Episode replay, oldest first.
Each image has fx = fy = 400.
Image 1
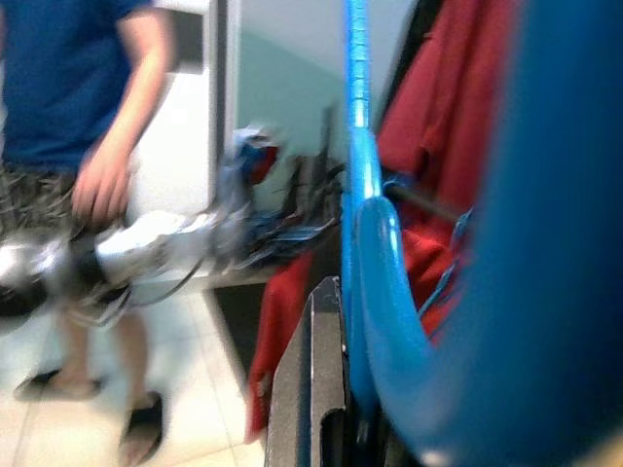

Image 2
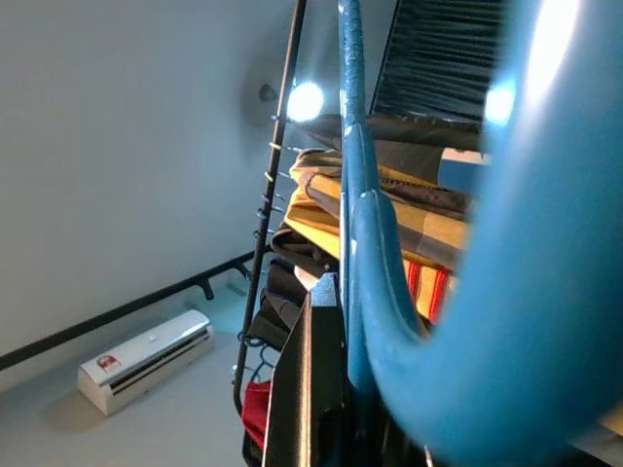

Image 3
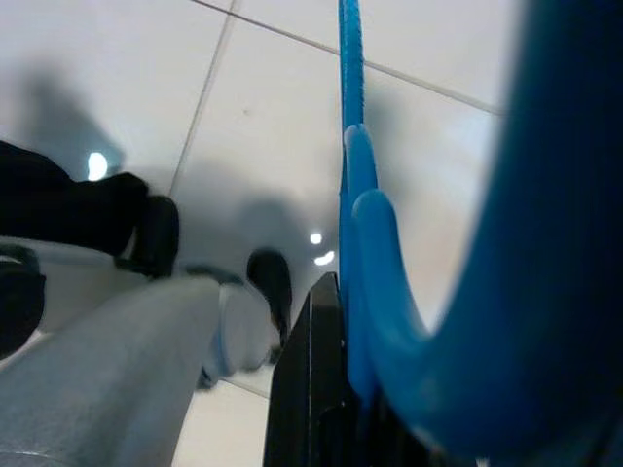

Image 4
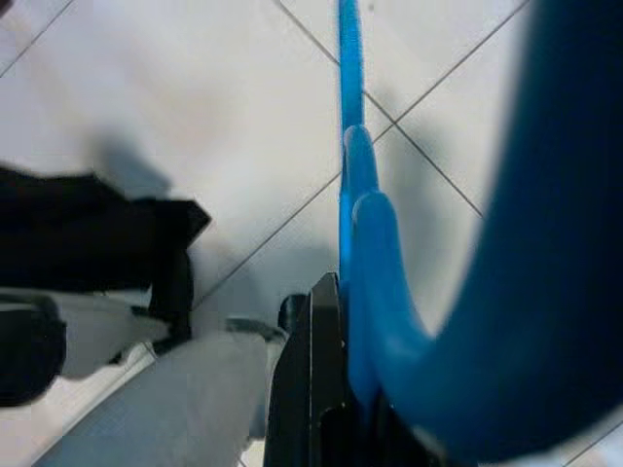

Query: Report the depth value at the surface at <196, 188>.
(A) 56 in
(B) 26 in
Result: (B)
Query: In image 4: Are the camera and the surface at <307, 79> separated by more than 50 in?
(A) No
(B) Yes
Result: (A)
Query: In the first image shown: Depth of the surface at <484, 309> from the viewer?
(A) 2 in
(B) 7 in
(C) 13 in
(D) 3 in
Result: (A)
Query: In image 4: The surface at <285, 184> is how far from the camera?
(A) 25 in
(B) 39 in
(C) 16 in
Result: (A)
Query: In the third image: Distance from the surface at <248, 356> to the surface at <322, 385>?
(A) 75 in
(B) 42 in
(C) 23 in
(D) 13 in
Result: (D)
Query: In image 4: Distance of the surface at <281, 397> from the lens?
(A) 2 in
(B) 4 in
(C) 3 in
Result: (C)
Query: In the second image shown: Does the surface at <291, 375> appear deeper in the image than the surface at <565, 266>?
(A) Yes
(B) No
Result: (A)
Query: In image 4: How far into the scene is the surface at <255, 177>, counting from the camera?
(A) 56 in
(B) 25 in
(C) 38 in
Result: (B)
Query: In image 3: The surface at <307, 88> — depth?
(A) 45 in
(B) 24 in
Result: (B)
